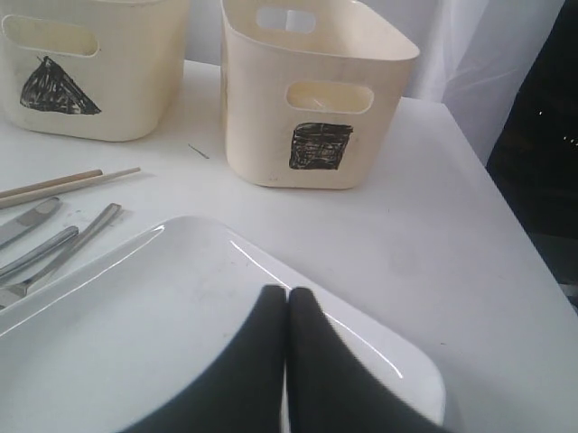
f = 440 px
The side offset from the fingertips to the large white plate at (x=163, y=308) works out to 8 cm left.
The forward distance from the fingertips along the tool axis to the large white plate at (x=163, y=308) is 15 cm.
